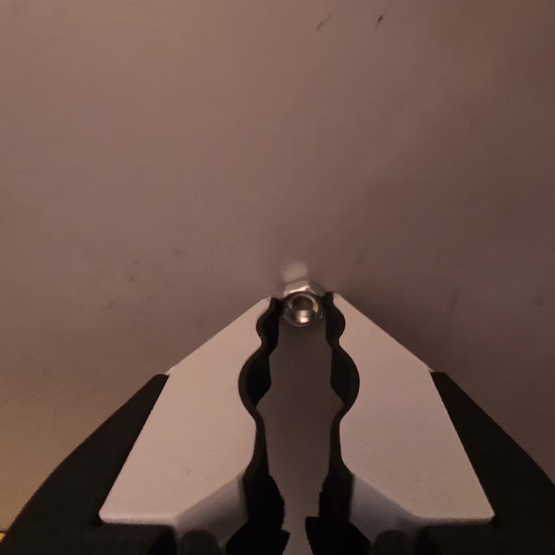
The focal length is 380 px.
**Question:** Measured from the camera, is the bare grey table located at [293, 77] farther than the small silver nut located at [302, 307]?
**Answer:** No

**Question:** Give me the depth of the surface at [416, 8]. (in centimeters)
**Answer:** That's 12.0 cm.

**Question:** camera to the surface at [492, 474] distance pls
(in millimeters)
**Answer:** 62 mm, roughly.

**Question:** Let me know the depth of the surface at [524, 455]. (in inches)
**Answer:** Its depth is about 2.6 in.

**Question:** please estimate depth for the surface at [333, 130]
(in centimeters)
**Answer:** Roughly 13.3 cm.

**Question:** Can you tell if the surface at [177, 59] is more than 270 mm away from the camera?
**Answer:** No

